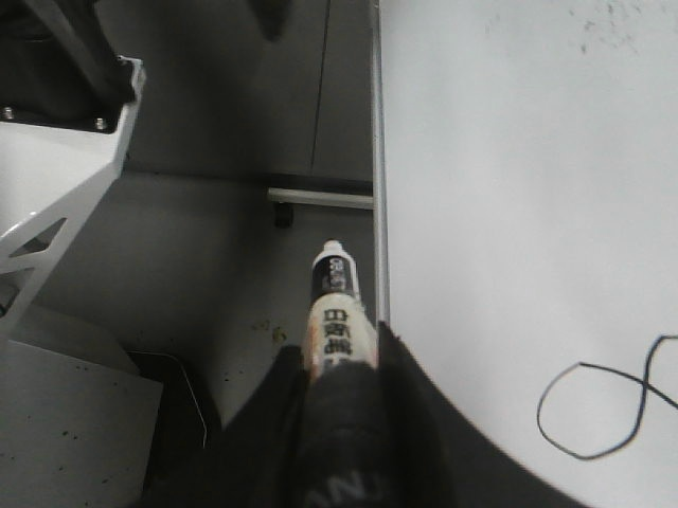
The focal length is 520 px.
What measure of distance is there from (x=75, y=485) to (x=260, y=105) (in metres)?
0.731

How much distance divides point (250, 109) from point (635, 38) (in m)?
0.824

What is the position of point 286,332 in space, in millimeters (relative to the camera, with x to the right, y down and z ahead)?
(-111, 205, 1175)

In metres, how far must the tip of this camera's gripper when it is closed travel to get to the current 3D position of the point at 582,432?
0.242

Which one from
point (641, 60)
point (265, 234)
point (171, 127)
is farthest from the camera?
point (265, 234)

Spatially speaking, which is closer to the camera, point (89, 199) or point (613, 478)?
point (613, 478)

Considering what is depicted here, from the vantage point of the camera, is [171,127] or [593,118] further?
[171,127]

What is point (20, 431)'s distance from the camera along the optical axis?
0.548 meters

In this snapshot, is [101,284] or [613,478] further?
[101,284]

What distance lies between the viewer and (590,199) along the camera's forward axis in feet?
1.133

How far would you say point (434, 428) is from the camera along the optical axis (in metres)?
0.077

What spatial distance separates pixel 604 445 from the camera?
0.949 ft

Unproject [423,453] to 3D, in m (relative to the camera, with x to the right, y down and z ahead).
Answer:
(0.012, 0.029, 0.072)

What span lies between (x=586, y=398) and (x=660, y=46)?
0.228 m

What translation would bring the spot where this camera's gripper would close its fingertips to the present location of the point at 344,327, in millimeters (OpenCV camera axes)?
(-1, -11, 11)

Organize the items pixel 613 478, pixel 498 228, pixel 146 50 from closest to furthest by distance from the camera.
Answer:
pixel 613 478, pixel 498 228, pixel 146 50

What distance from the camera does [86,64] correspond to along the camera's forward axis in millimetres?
371

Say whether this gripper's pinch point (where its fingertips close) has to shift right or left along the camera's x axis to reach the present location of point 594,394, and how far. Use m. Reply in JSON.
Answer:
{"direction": "right", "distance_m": 0.146}

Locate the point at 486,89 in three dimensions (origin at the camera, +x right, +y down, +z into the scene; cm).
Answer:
(13.3, -13.5, 46.3)

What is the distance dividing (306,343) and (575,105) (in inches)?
13.00

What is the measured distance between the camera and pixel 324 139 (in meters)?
1.155

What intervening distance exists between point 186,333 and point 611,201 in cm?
98.1

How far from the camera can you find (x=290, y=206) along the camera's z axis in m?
1.335

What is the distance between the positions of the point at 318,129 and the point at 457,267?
764 mm

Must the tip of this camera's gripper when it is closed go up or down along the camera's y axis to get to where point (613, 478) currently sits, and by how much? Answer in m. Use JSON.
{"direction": "down", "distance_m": 0.094}

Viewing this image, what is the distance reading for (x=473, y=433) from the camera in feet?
0.249

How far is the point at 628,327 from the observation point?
11.81 inches
